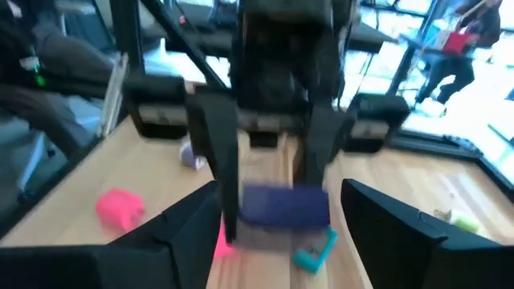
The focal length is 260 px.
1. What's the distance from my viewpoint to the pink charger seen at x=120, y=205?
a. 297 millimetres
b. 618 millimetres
a. 297 millimetres
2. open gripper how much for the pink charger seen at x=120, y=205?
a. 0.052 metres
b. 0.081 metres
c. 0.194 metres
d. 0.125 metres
a. 0.052 metres
